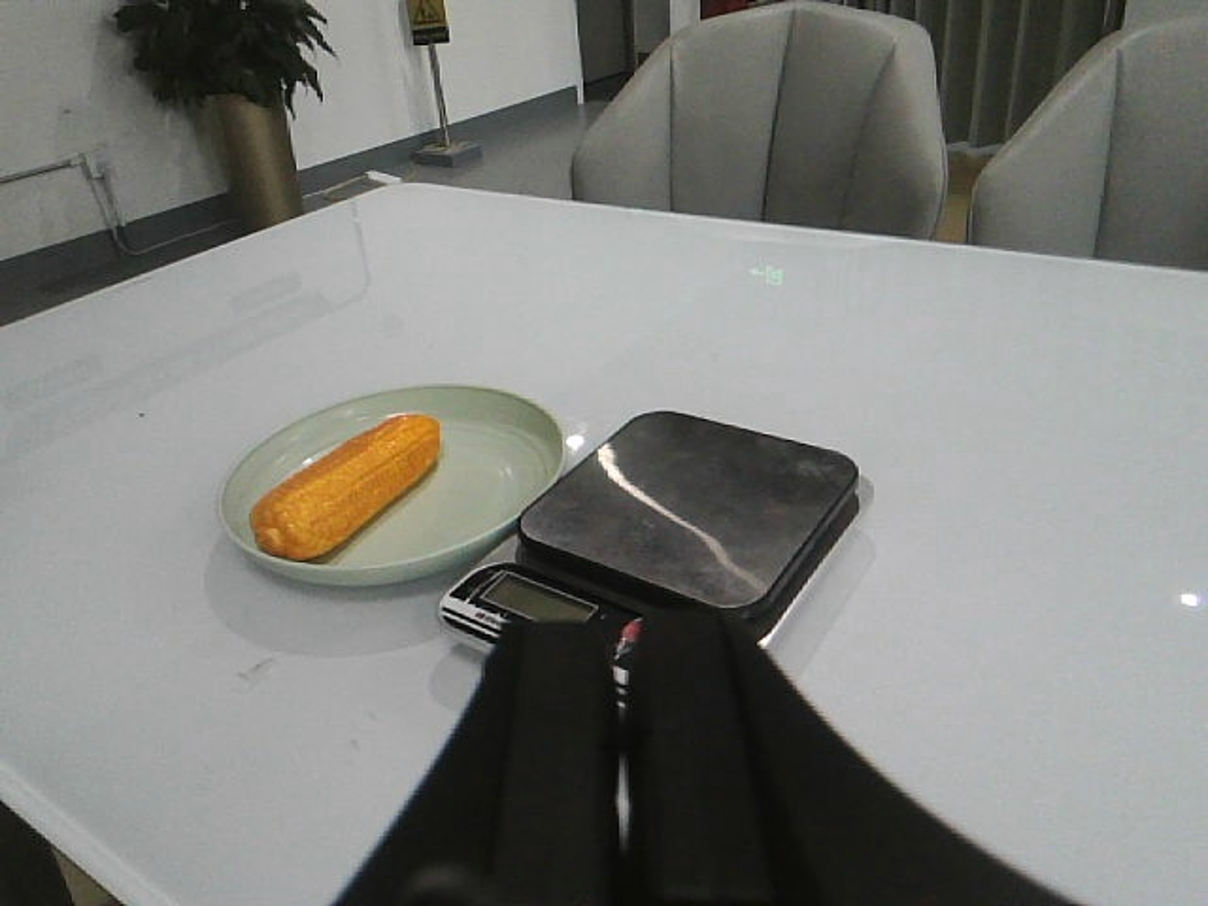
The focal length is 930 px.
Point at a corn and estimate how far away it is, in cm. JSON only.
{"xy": [325, 501], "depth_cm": 49.2}
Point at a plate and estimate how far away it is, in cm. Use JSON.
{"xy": [501, 442], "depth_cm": 58.8}
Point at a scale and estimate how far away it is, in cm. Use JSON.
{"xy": [689, 510], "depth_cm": 45.8}
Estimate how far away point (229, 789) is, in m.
0.38
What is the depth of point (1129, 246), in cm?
101.7
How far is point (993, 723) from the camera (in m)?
0.38
